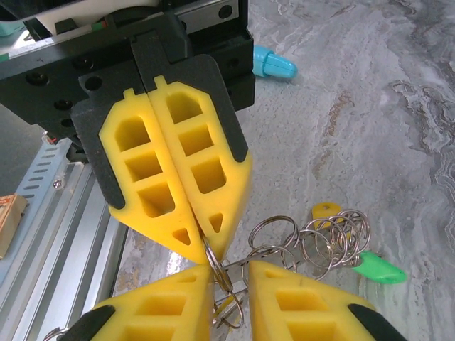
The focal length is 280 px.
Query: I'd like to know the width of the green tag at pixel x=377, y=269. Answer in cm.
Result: About 1.4 centimetres
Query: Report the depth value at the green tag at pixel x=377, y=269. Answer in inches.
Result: About 6.8 inches
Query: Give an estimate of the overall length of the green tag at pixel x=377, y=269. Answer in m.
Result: About 0.028 metres
